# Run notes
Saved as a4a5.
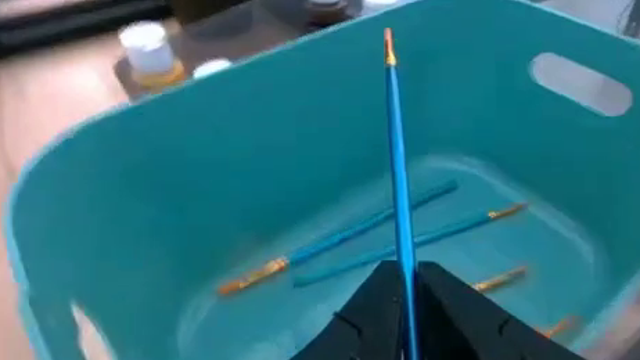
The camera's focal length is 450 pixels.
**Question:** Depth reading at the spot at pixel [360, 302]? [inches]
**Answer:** I'd say 3.1 inches.

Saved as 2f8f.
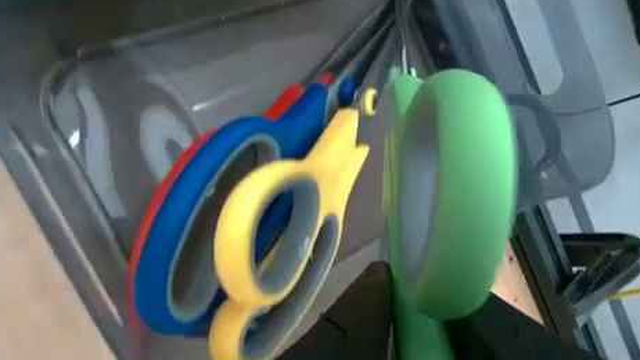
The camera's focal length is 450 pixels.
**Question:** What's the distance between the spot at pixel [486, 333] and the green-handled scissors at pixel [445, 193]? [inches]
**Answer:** approx 1.0 inches

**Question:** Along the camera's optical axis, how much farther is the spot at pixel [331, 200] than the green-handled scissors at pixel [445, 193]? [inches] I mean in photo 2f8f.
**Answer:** My estimate is 3.6 inches.

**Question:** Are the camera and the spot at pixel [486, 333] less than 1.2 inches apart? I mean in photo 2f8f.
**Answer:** no

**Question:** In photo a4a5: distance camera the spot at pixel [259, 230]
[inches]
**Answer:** Approximately 10.6 inches.

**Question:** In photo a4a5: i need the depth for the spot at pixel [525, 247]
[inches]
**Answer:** Its depth is about 10.5 inches.

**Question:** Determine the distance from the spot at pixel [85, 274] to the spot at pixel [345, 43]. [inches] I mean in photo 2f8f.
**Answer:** My estimate is 5.9 inches.

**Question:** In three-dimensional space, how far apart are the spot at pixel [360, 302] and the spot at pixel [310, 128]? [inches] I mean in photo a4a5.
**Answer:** I'd say 7.3 inches.

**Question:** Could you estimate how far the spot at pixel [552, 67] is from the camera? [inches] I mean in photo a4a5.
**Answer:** About 10.7 inches from the camera.

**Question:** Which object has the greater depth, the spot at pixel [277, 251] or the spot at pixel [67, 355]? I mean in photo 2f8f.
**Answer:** I'd go with the spot at pixel [67, 355].

